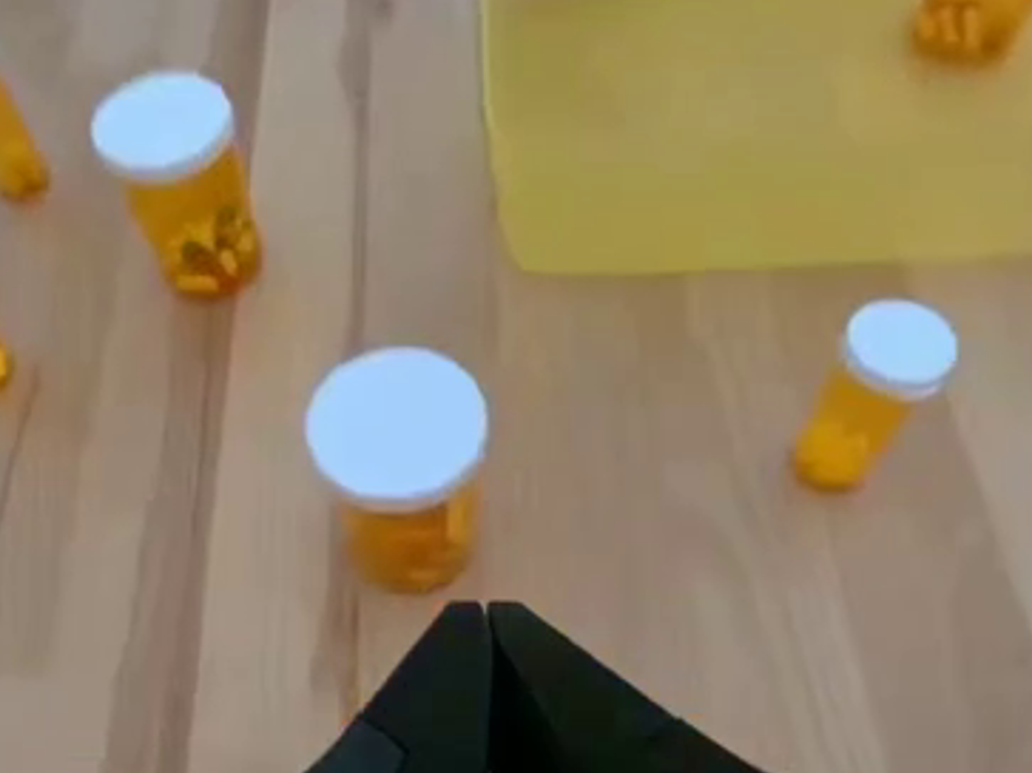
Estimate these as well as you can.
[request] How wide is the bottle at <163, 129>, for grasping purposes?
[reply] 3.9 centimeters
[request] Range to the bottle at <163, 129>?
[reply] 28.7 centimeters
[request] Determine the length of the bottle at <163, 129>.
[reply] 7.5 centimeters
